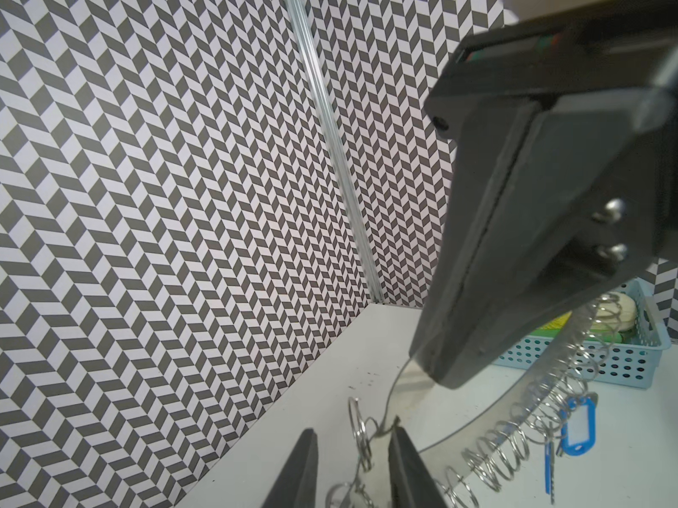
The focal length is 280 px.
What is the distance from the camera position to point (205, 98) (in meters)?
0.53

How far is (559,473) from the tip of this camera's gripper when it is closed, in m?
0.45

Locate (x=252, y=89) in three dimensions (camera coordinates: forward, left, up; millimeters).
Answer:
(593, 172, 307)

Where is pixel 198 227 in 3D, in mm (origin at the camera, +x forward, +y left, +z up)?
(528, 257, 43)

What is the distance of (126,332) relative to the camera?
0.46m

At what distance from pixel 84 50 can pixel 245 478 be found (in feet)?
2.22

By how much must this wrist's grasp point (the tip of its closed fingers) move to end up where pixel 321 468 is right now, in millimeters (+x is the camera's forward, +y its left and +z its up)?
(374, 31, -289)

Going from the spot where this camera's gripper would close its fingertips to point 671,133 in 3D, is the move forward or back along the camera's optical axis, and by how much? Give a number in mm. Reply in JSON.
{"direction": "back", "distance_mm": 31}

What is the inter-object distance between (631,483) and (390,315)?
0.54m

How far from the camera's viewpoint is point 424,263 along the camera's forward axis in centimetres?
76.2

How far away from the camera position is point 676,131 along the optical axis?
6.2 cm

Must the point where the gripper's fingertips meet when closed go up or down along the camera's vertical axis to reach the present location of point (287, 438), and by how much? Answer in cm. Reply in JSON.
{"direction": "down", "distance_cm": 28.8}

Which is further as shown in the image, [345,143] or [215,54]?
[345,143]

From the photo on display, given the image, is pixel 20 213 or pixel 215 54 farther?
pixel 215 54

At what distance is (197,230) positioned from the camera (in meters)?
0.53

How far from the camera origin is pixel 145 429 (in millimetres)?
475

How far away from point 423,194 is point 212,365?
0.58 m

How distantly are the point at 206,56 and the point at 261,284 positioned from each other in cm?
41.0

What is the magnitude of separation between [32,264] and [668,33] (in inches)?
22.98

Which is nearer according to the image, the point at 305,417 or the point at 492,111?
the point at 492,111

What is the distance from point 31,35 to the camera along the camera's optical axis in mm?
385

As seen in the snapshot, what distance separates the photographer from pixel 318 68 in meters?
0.70

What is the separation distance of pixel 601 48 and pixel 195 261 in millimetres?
564

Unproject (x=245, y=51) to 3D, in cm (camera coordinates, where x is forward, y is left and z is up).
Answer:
(58.2, 18.2, 36.7)

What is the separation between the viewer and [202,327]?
537 millimetres

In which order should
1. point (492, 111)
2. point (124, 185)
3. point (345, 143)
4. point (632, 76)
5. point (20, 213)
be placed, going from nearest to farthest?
point (632, 76)
point (492, 111)
point (20, 213)
point (124, 185)
point (345, 143)

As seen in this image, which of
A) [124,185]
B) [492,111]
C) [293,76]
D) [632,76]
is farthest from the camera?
[293,76]
